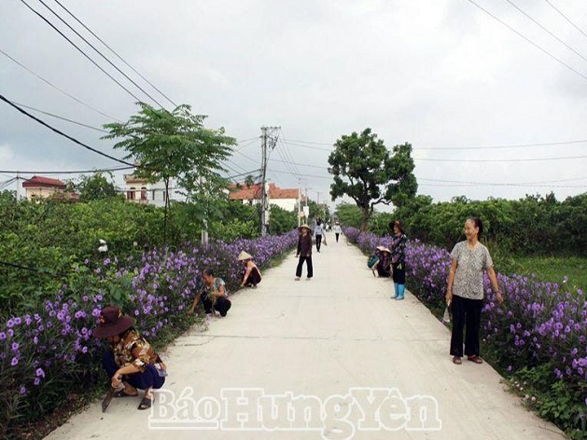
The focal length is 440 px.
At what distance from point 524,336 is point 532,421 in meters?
1.05

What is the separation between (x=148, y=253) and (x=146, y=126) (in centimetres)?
245

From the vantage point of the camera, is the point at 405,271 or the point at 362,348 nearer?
the point at 362,348

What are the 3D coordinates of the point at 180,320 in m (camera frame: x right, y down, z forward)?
(-1.57, 1.40, 6.17)

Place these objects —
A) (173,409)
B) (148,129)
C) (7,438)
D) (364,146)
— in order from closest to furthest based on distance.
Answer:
1. (7,438)
2. (173,409)
3. (148,129)
4. (364,146)

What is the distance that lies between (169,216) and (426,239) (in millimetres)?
10808

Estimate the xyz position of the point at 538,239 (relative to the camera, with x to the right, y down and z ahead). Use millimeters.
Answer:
(8697, 681, 15709)

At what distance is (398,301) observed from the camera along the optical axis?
8.53 meters

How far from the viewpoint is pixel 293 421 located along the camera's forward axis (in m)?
3.43

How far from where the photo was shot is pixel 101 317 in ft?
12.1

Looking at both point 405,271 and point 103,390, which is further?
point 405,271

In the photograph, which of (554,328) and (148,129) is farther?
(148,129)

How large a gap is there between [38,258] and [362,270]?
34.1 feet

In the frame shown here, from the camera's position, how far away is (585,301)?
14.1ft

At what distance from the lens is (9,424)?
309 cm

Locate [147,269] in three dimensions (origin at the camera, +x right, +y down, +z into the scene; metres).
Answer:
(-1.95, 0.67, 5.94)

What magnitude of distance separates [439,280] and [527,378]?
11.3ft

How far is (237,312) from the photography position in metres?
7.48

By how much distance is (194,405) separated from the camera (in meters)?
3.73

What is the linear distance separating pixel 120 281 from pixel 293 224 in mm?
30961

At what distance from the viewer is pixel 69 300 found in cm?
404

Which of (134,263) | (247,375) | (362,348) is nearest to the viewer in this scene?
(247,375)

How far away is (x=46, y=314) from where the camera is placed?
12.2 ft
